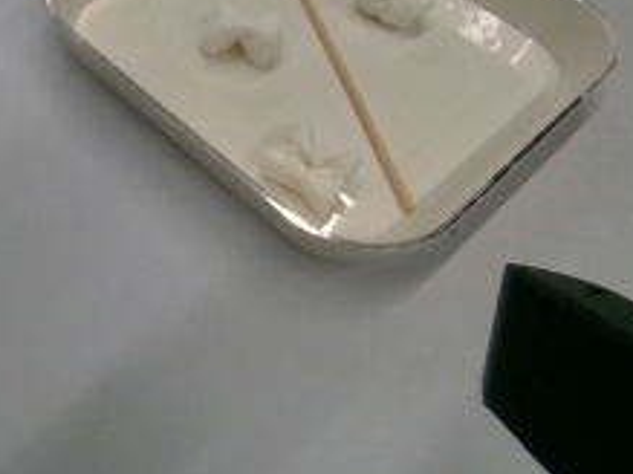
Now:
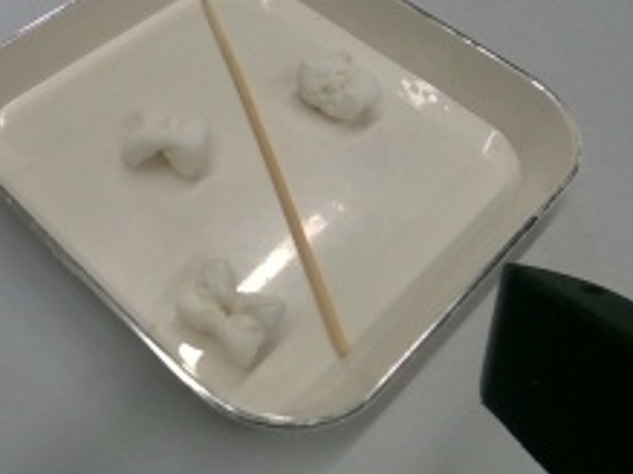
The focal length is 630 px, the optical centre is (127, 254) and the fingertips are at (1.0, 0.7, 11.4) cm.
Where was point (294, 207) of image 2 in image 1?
[358, 94]
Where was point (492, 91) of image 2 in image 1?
[532, 5]
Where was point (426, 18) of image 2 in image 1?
out of view
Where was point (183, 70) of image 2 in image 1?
out of view
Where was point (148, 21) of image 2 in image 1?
out of view
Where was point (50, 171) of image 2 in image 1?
[136, 57]
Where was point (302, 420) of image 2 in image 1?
[384, 242]
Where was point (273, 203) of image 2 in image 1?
[339, 90]
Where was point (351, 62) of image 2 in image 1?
out of view
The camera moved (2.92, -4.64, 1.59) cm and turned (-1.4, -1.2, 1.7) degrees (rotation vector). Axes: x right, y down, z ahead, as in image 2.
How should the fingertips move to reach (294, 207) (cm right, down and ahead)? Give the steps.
In image 1: (358, 94)
Lens distortion: small
Without the rotation = (358, 94) rotated by (1.4, 1.2, -1.7) degrees = (370, 69)
Shift in y = 69 - 207 = -138 px
Pixels from centre = 69 - 254 = -185 px
Depth = (focal length * move down - pixels from centre * move ahead) / shift = (630 * (-4.64) - (-185) * 1.59) / (-138) = (-2923.2 - (-294.15)) / (-138) = -2629.05 / (-138) = 19.1 cm
Right of the camera = (x - centre x) * depth / focal length = (294 - 127) * 19.1 / 630 = 5.1 cm
Down from the camera = (y - centre y) * depth / focal length = (207 - 254) * 19.1 / 630 = -1.4 cm
From the fingertips = (right, down, depth) - fingertips = (5.1, -1.4, 19.1) - (1.0, 0.7, 11.4) = (4.1, -2.1, 7.7) cm
Is that point where the fingertips would close? no
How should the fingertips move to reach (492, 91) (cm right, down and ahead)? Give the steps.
In image 1: (532, 5)
Lens distortion: small
Without the rotation = (532, 5) rotated by (1.4, 1.2, -1.7) degrees = (547, -29)
Shift in y = -29 - 91 = -120 px
Pixels from centre = -29 - 254 = -283 px
Depth = (focal length * move down - pixels from centre * move ahead) / shift = (630 * (-4.64) - (-283) * 1.59) / (-120) = (-2923.2 - (-449.97)) / (-120) = -2473.23 / (-120) = 20.6 cm
Right of the camera ~ 12.1 cm
Down from the camera ~ -5.4 cm
From the fingertips = (right, down, depth) - fingertips = (12.1, -5.4, 20.6) - (1.0, 0.7, 11.4) = (11.1, -6.1, 9.2) cm
Is that point where the fingertips would close? no
